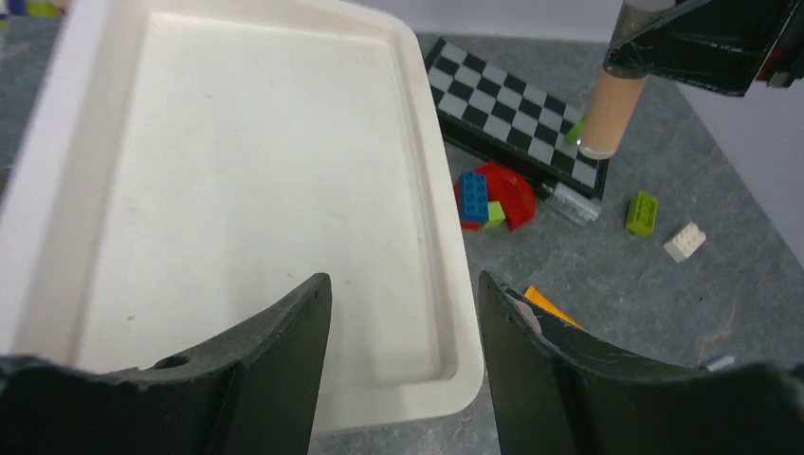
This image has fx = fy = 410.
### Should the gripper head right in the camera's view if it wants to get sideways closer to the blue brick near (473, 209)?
yes

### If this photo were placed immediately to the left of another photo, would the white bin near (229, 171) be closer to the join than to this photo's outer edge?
no

